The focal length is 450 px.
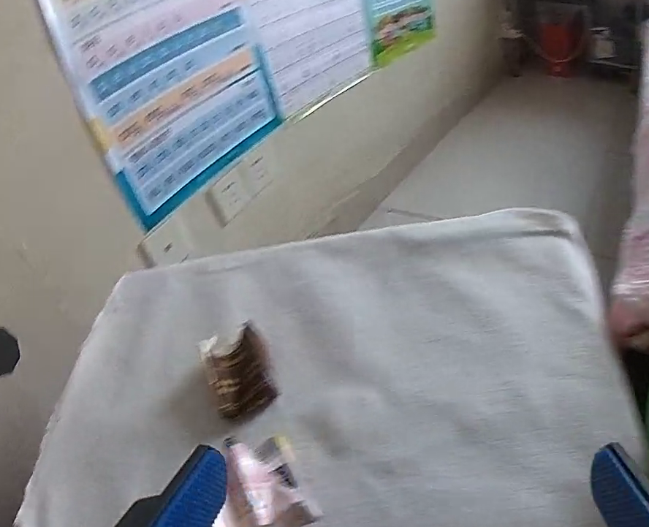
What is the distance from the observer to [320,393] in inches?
13.43

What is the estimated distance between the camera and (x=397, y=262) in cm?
43.0

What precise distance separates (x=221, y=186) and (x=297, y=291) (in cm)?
51.0

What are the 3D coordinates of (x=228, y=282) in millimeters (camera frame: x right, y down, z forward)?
(-104, 19, 481)

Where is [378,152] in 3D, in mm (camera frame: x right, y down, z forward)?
(149, -328, 1292)

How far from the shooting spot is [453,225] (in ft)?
1.462

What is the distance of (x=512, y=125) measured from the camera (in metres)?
1.553

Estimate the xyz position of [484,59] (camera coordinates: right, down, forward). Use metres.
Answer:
(0.649, -0.914, 1.740)

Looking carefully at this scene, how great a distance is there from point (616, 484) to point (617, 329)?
0.294m

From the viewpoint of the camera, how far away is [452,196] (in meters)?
1.282

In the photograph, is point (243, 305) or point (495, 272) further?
point (243, 305)

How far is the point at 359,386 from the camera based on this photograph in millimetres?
337

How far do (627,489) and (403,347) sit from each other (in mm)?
284

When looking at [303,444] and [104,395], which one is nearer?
[303,444]

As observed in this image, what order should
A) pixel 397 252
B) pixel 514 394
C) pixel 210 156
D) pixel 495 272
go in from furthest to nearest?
1. pixel 210 156
2. pixel 397 252
3. pixel 495 272
4. pixel 514 394

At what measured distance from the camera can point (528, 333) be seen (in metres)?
0.327

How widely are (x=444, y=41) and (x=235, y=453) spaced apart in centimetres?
157.5

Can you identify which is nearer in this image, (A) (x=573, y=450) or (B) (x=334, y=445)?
(A) (x=573, y=450)

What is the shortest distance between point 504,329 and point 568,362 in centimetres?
6.0

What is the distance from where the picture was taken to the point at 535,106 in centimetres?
165.3

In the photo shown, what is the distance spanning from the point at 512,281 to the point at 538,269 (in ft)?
0.096

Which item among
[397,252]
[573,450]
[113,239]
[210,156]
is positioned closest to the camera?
[573,450]

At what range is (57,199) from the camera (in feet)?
2.004
